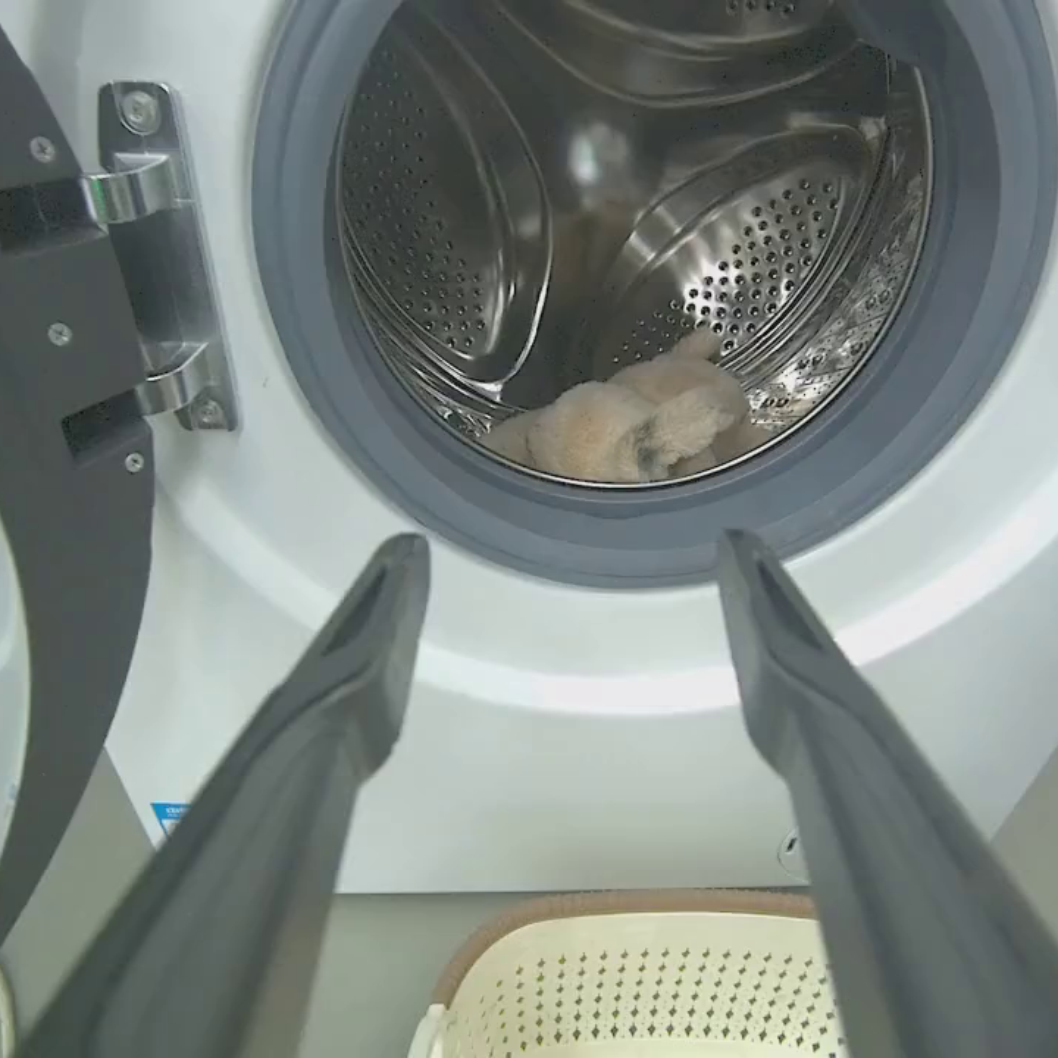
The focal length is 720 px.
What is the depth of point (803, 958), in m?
0.43
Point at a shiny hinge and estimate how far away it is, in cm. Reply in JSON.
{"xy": [163, 249], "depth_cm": 28.4}
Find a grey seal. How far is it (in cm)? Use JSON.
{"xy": [985, 293], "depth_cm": 31.4}
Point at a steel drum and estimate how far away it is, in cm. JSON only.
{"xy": [485, 221], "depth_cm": 63.7}
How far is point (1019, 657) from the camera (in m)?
0.41
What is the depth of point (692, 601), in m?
0.41
